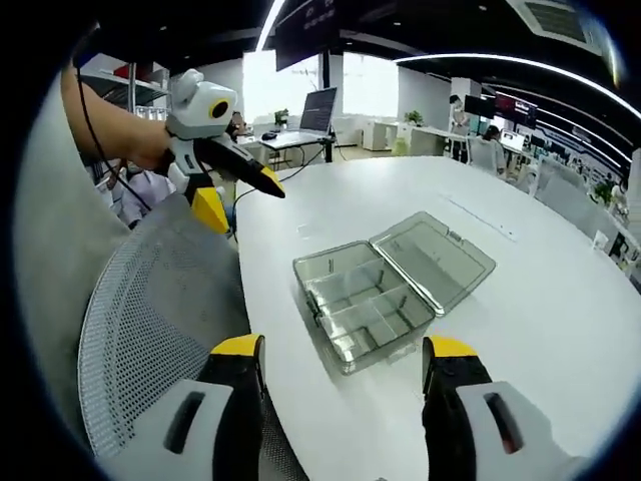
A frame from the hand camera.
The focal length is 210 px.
From the lens, the point at column 500, row 327 is about 22.2 cm away.
From the look of it, the point at column 326, row 262 is 30.9 cm from the camera.
Along the camera's viewing axis, the point at column 385, row 88 is 393.9 cm out.
From the lens, the point at column 274, row 109 is about 338.2 cm away.
Measured from the camera, the point at column 434, row 118 is 459.7 cm away.
